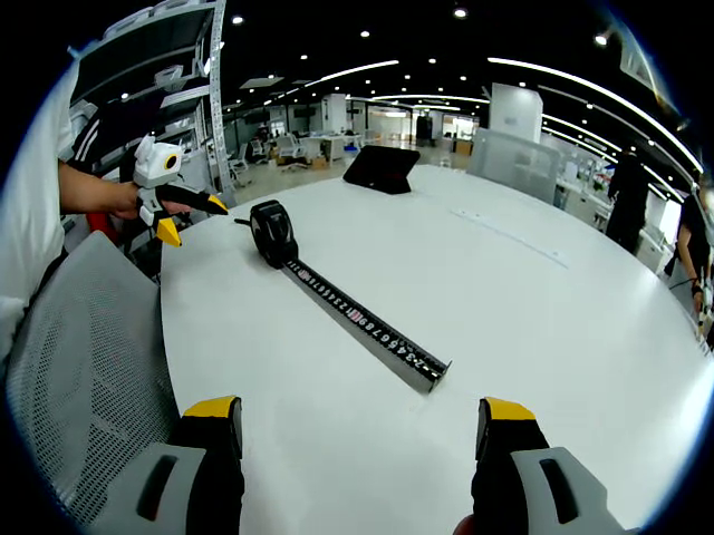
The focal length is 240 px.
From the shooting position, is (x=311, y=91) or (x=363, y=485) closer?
(x=363, y=485)

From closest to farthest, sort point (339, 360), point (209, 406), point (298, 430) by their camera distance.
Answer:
point (209, 406), point (298, 430), point (339, 360)

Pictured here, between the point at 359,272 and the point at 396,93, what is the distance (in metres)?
6.585

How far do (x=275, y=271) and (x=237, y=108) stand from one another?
20.191ft

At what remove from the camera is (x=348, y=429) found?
0.146 m

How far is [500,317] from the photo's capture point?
8.87 inches

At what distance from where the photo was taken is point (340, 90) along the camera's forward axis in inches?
174.14

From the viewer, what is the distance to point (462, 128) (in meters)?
4.336

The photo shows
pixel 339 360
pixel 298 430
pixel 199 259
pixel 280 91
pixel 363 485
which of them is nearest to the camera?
pixel 363 485

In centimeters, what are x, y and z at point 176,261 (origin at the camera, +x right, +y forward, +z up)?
(-35.6, 35.6, 4.3)

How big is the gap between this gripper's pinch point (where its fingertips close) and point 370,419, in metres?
0.046

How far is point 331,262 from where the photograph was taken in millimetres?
318

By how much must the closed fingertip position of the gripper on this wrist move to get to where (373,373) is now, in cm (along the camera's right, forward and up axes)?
(0.6, 5.9, -1.2)

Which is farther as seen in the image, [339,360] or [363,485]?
[339,360]

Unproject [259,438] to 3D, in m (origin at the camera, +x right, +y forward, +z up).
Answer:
(-0.075, 0.135, -0.114)

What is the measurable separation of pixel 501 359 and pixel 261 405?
0.698 feet

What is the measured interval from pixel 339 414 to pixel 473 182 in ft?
2.634

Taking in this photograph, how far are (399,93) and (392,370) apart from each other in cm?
669.5

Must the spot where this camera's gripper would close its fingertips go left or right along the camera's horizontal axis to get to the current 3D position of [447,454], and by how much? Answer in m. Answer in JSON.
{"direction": "right", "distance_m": 0.057}

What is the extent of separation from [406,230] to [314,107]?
630.8 centimetres

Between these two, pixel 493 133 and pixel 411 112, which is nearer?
pixel 493 133

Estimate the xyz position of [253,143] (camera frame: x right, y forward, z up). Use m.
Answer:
(-2.478, 4.374, 3.263)

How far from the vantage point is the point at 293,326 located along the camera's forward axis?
225 mm

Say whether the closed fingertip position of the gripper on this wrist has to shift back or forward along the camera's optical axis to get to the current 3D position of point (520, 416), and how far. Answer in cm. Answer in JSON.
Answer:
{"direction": "back", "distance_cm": 4.8}

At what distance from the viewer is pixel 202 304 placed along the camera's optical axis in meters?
0.258

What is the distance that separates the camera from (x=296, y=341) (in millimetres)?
210

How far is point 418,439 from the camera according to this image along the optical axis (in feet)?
0.452
